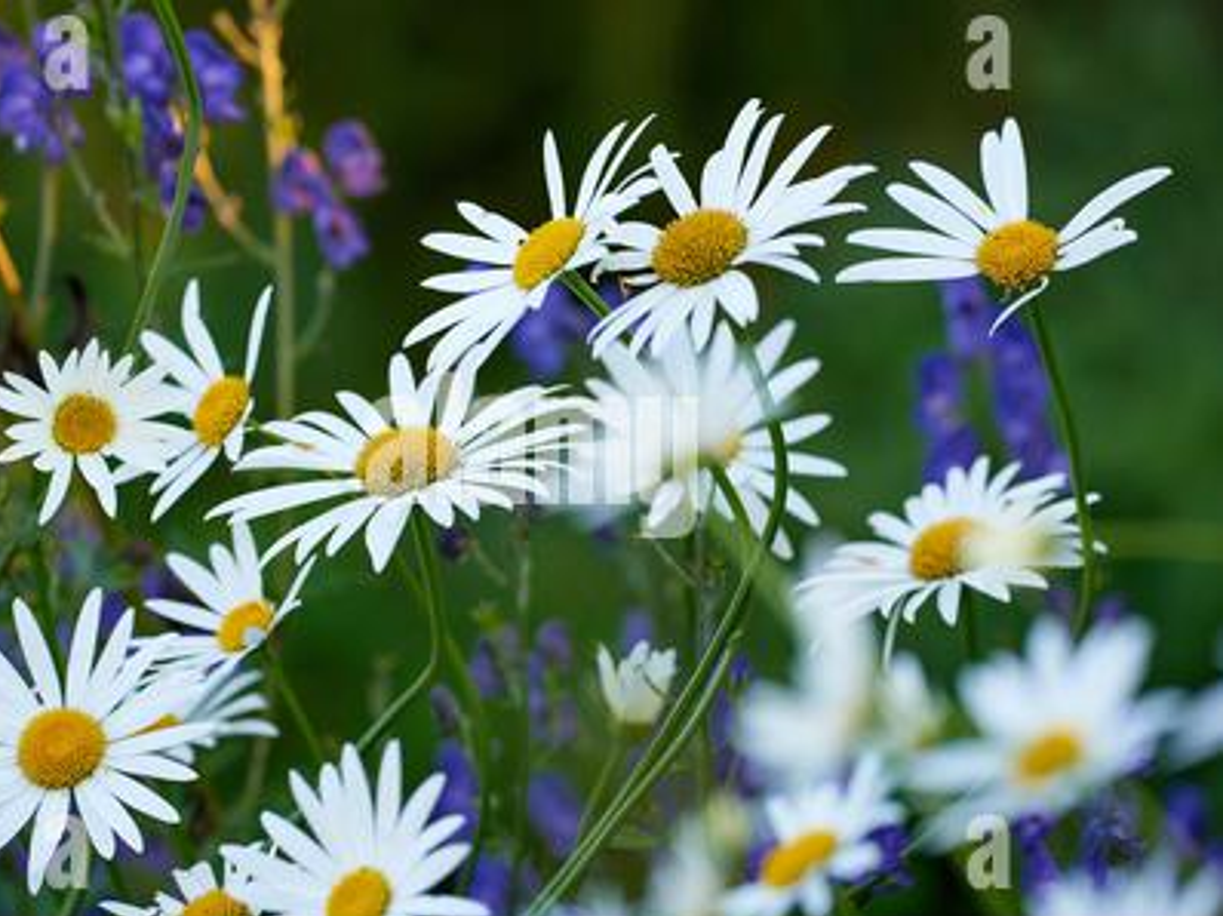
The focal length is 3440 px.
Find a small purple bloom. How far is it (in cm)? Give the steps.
Location: (216, 78)
Edges: (198, 32), (232, 121)
Apparent size = sqrt((232 - 198)^2 + (121 - 32)^2) = 95 px
Physical size ≈ 2.1 cm
Distance = focal length * physical size / apparent size = 3440 * 2.1 / 95 = 76.0 cm
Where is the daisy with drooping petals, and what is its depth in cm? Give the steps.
Location: (407, 459)
Edges: (210, 514), (576, 422)
Apparent size = sqrt((576 - 210)^2 + (514 - 422)^2) = 377 px
Physical size ≈ 6.4 cm
Distance = focal length * physical size / apparent size = 3440 * 6.4 / 377 = 58.4 cm
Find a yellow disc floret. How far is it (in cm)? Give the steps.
Location: (404, 459)
Edges: (354, 471), (456, 450)
Apparent size = sqrt((456 - 354)^2 + (471 - 450)^2) = 104 px
Physical size ≈ 1.8 cm
Distance = focal length * physical size / apparent size = 3440 * 1.8 / 104 = 59.5 cm
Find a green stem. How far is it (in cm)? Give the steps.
Location: (1073, 465)
Edges: (1040, 302), (1086, 625)
Apparent size = sqrt((1086 - 1040)^2 + (625 - 302)^2) = 326 px
Physical size ≈ 5.3 cm
Distance = focal length * physical size / apparent size = 3440 * 5.3 / 326 = 55.9 cm
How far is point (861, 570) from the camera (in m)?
0.597
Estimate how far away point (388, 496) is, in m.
0.579
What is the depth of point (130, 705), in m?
0.578
